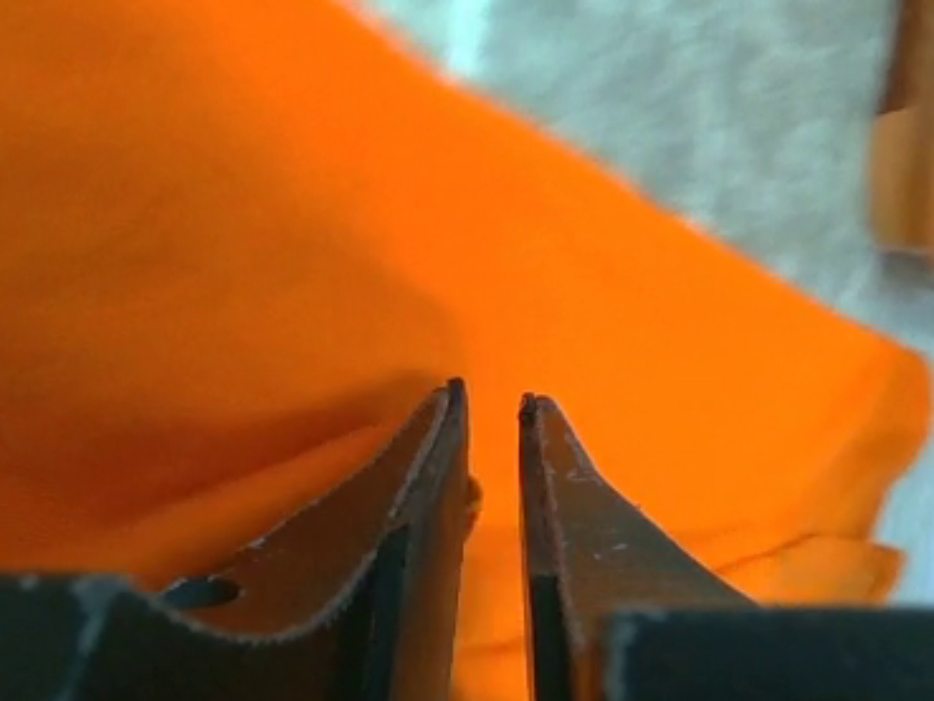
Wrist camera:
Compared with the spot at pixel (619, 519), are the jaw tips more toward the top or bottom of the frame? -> The jaw tips are nearer the top of the frame than the spot at pixel (619, 519).
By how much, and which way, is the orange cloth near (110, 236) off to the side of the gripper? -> Maybe 1.5 inches left.
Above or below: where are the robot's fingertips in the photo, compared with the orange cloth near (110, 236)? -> In the photo, the robot's fingertips are below the orange cloth near (110, 236).
